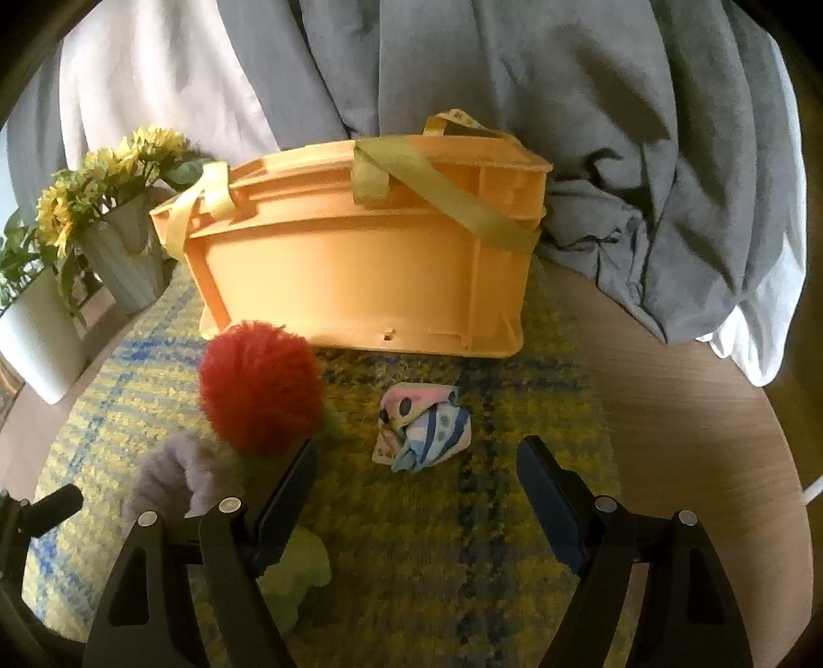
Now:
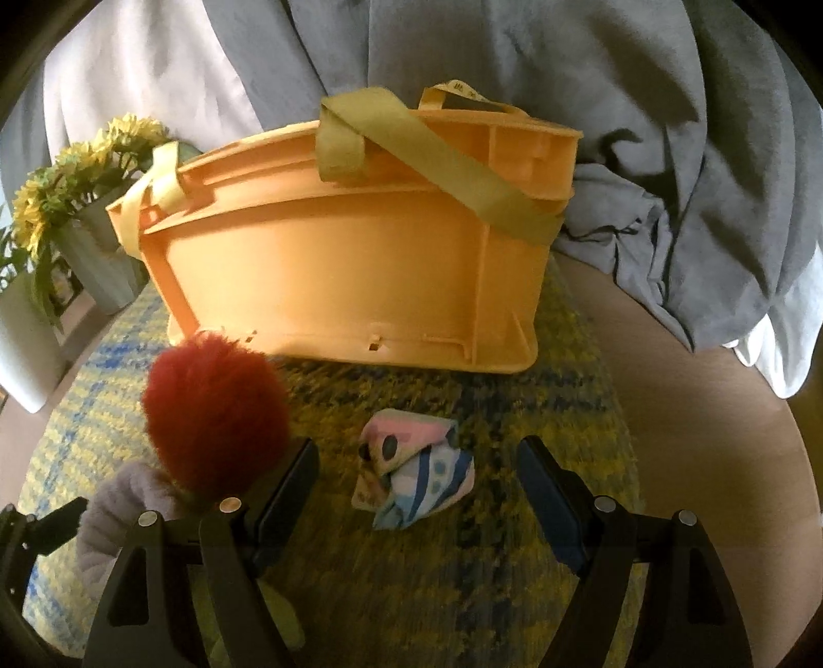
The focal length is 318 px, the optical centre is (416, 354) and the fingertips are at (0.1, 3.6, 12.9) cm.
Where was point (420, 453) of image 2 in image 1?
[428, 410]
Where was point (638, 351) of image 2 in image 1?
[614, 344]
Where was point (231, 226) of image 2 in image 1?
[270, 235]
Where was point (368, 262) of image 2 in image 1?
[385, 268]
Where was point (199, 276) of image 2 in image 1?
[234, 277]
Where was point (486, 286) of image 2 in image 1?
[479, 289]
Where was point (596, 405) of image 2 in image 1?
[573, 385]
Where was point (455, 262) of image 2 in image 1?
[455, 269]
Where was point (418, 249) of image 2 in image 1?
[426, 258]
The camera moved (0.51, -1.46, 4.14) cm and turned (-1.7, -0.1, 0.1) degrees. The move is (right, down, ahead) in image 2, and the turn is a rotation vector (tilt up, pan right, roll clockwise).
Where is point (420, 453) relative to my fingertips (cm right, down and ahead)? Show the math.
Same point in image 1: (428, 410)
Lens distortion: small
Without the rotation = (428, 410) rotated by (1.7, 0.1, -0.1) degrees = (429, 400)
Shift in y = 400 - 453 = -53 px
Pixels from centre = 400 - 354 = 46 px
Depth = (focal length · move down - pixels from centre · move ahead) / shift = (318 · (-1.46) - 46 · 4.14) / (-53) = (-464.28 - 190.44) / (-53) = -654.72 / (-53) = 12.4 cm
Right of the camera ≈ 0.1 cm
Down from the camera ≈ 4.0 cm
Offset = (right, down, depth) - fingertips = (0.1, 4.0, 12.4) - (0.1, 3.6, 12.9) = (0.0, 0.4, -0.5) cm
If I closed now, would that point be between the fingertips? yes
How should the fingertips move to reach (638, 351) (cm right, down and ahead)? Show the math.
Same point in image 1: (614, 344)
Lens distortion: too large to triangulate
Depth by eye ≈ 20.7 cm
Right of the camera ≈ 17.5 cm
Down from the camera ≈ -0.2 cm
Offset = (right, down, depth) - fingertips = (17.5, -0.2, 20.7) - (0.1, 3.6, 12.9) = (17.4, -3.8, 7.8) cm
If I closed now, would that point be between the fingertips? no
